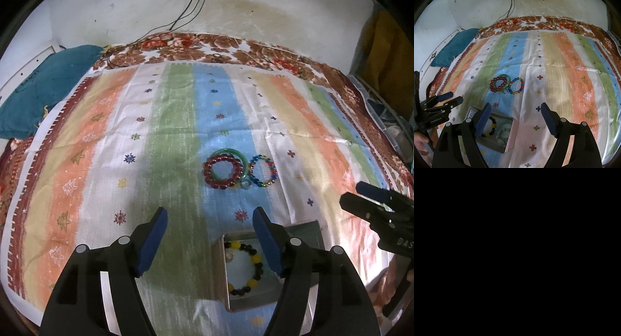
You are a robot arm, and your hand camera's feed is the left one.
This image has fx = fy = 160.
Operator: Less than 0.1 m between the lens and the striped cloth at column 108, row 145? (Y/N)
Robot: N
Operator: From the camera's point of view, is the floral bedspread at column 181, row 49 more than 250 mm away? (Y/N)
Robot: Y
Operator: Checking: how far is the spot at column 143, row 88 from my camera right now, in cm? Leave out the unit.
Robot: 39.6
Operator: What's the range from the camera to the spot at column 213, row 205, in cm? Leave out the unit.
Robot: 24.6
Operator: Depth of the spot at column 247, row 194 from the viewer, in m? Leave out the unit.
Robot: 0.261
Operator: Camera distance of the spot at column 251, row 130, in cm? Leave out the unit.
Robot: 34.1
